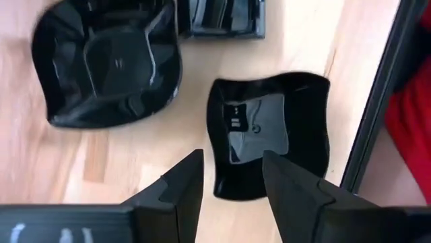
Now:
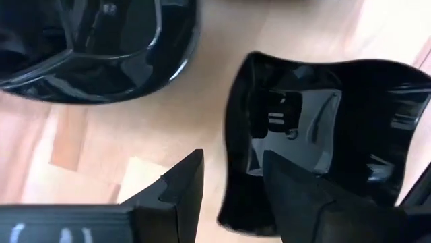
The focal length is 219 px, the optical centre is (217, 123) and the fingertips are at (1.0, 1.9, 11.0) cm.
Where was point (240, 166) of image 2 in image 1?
[224, 158]
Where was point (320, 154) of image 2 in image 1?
[279, 140]
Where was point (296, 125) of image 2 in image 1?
[258, 122]
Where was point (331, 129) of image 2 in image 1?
[283, 121]
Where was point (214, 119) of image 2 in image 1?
[199, 128]
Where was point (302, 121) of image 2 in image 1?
[262, 118]
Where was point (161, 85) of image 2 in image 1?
[162, 107]
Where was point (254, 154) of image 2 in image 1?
[232, 149]
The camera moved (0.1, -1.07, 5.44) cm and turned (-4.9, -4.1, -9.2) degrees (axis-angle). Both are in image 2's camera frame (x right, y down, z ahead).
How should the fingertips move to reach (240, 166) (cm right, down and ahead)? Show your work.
In image 1: (224, 158)
Lens distortion: small
Without the rotation = (224, 158) rotated by (4.9, 4.1, 9.2) degrees = (235, 141)
Parallax in y = 141 - 166 = -25 px
Pixels from centre = 141 - 123 = 18 px
Depth = (focal length × move down - pixels from centre × move ahead) / parallax = (219 × (-1.07) - 18 × 5.44) / (-25) = (-234.33 - 97.92) / (-25) = -332.25 / (-25) = 13.3 cm
Right of the camera = (x - centre x) × depth / focal length = (240 - 217) × 13.3 / 219 = 1.4 cm
Down from the camera = (y - centre y) × depth / focal length = (166 - 123) × 13.3 / 219 = 2.6 cm
Offset = (right, down, depth) - fingertips = (1.4, 2.6, 13.3) - (1.0, 1.9, 11.0) = (0.4, 0.7, 2.3) cm
Is that point where the fingertips would close? no
